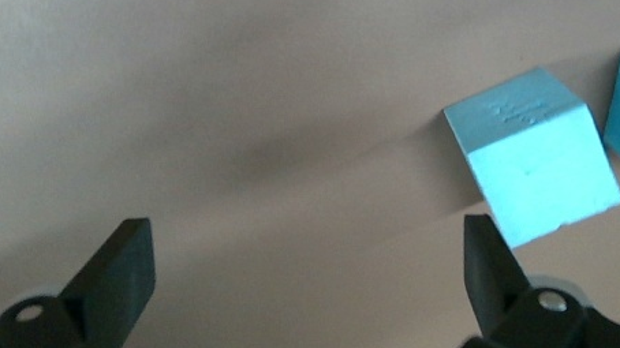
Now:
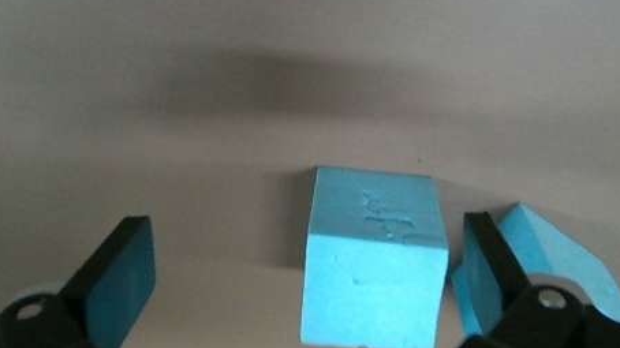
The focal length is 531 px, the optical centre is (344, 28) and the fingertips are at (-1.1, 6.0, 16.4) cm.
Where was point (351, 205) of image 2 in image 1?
[487, 118]
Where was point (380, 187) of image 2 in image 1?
[502, 95]
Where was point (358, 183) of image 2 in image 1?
[483, 102]
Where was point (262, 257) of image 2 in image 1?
[439, 206]
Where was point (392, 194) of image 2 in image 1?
[515, 94]
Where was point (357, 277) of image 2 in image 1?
[525, 168]
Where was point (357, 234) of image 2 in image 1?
[505, 134]
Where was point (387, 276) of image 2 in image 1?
[549, 154]
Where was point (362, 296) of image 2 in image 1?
[538, 181]
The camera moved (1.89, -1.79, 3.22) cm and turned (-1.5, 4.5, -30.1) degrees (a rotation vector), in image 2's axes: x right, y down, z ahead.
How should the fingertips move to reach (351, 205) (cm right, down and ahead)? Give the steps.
Same point in image 1: (487, 118)
Lens distortion: small
With the camera's turn undone = (487, 118) rotated by (1.5, -4.5, 30.1) degrees = (385, 151)
Parallax in y = 151 - 205 = -54 px
Pixels from centre = 151 - 28 = 123 px
Depth = (focal length * move down - pixels from centre * move ahead) / parallax = (531 * (-1.79) - 123 * 3.22) / (-54) = (-950.49 - 396.06) / (-54) = -1346.55 / (-54) = 24.9 cm
Right of the camera = (x - centre x) * depth / focal length = (351 - 344) * 24.9 / 531 = 0.3 cm
Down from the camera = (y - centre y) * depth / focal length = (205 - 28) * 24.9 / 531 = 8.3 cm
From the fingertips = (right, down, depth) - fingertips = (0.3, 8.3, 24.9) - (-1.1, 6.0, 16.4) = (1.4, 2.3, 8.5) cm
Between the fingers? no
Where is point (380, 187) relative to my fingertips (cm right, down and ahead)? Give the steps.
Same point in image 1: (502, 95)
Lens distortion: small
With the camera's turn undone = (502, 95) rotated by (1.5, -4.5, 30.1) degrees = (409, 139)
Parallax in y = 139 - 187 = -48 px
Pixels from centre = 139 - 28 = 111 px
Depth = (focal length * move down - pixels from centre * move ahead) / parallax = (531 * (-1.79) - 111 * 3.22) / (-48) = (-950.49 - 357.42) / (-48) = -1307.91 / (-48) = 27.2 cm
Right of the camera = (x - centre x) * depth / focal length = (380 - 344) * 27.2 / 531 = 1.8 cm
Down from the camera = (y - centre y) * depth / focal length = (187 - 28) * 27.2 / 531 = 8.1 cm
From the fingertips = (right, down, depth) - fingertips = (1.8, 8.1, 27.2) - (-1.1, 6.0, 16.4) = (2.9, 2.1, 10.8) cm
Between the fingers? no
